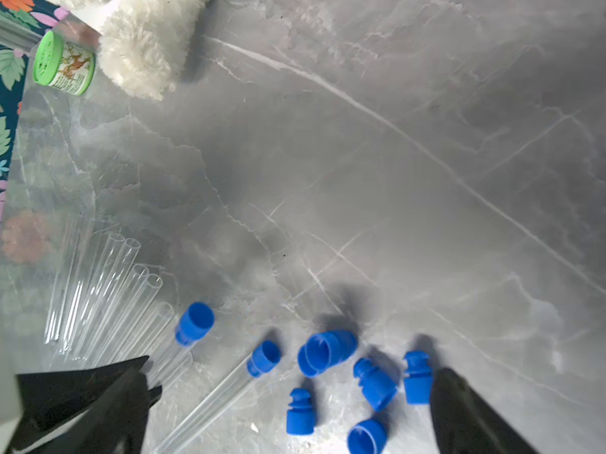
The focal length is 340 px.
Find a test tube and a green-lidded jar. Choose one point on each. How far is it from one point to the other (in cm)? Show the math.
Test tube: pixel (262, 361), depth ≈ 20.9 cm
Green-lidded jar: pixel (63, 60), depth ≈ 44.5 cm
Offset across the image ≈ 37.8 cm
Depth offset = 44.5 - 20.9 = 23.6 cm
Straight-line distance = √(offset across the image² + depth offset²) = √(37.8² + 23.6²) = 44.6 cm
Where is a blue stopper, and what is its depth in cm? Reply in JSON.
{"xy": [380, 388], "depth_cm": 16.4}
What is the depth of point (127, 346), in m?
0.321
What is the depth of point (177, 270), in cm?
29.3
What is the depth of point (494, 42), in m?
0.170
